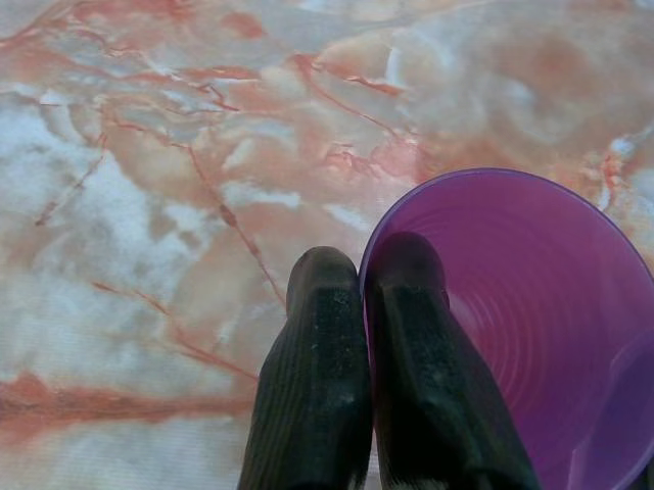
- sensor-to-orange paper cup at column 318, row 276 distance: No orange paper cup in this image.
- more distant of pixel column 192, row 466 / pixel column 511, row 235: Pixel column 192, row 466.
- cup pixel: column 531, row 327
